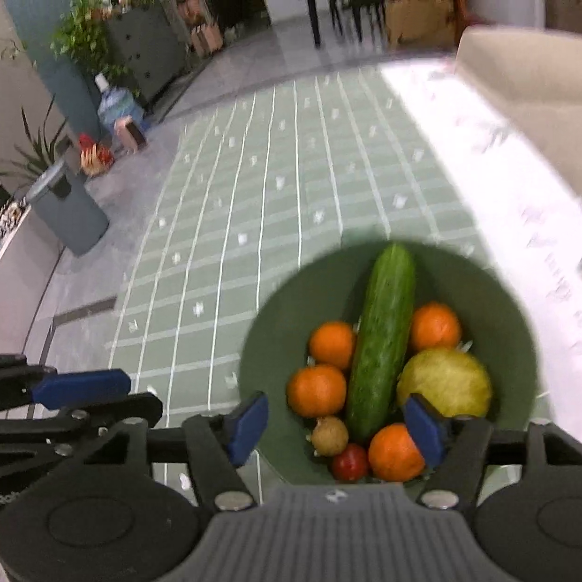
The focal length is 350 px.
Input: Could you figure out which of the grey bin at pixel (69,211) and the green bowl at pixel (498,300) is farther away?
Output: grey bin
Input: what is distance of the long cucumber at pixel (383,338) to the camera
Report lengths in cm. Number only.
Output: 24.7
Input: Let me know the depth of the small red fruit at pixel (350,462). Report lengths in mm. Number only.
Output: 225
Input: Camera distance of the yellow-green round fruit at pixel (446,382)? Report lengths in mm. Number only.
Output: 215
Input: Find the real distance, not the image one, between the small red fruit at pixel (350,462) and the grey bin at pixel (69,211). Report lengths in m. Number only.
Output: 1.533
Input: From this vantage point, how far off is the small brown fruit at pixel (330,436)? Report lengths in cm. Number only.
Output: 22.8
